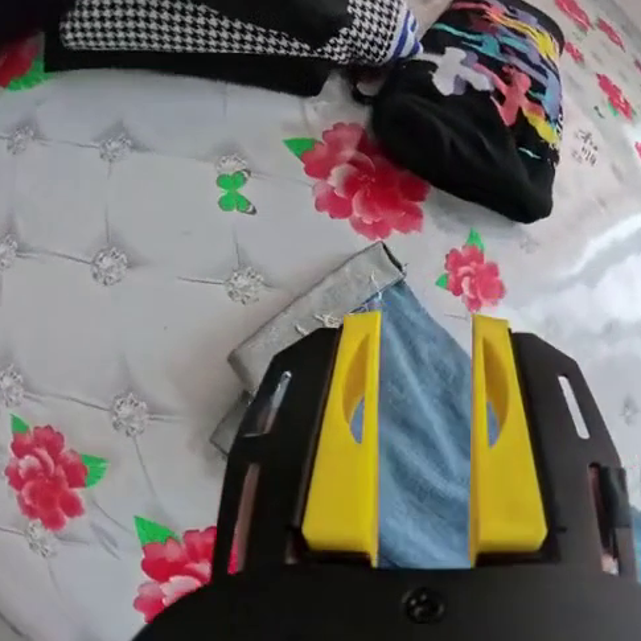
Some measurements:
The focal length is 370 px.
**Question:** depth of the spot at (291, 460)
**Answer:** about 79 mm

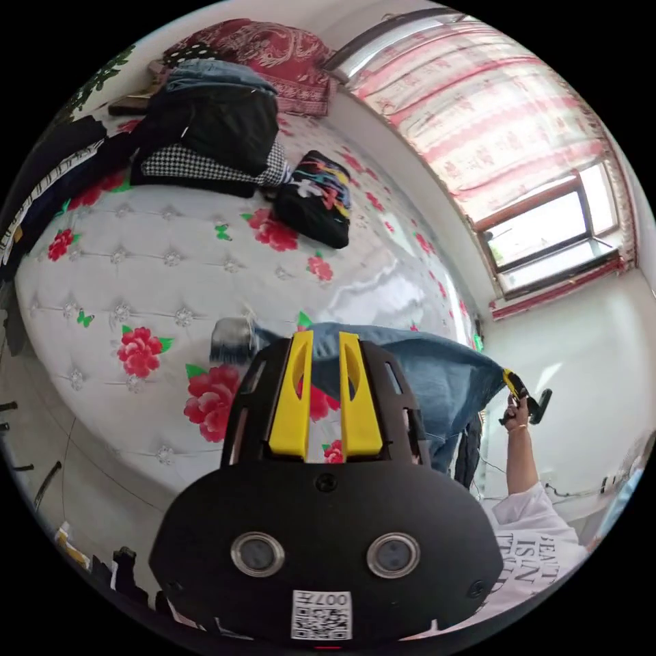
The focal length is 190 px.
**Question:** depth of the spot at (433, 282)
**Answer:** about 1256 mm

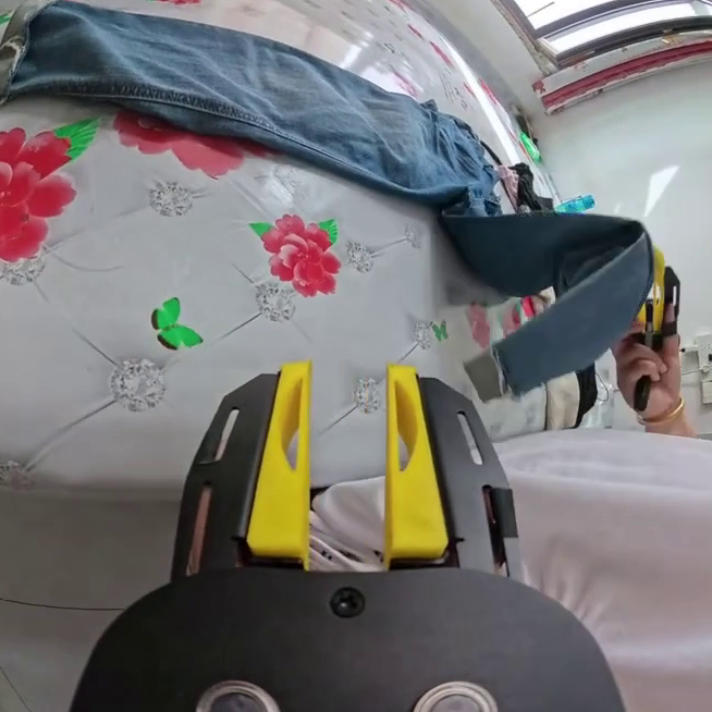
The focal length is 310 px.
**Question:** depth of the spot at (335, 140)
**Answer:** about 348 mm

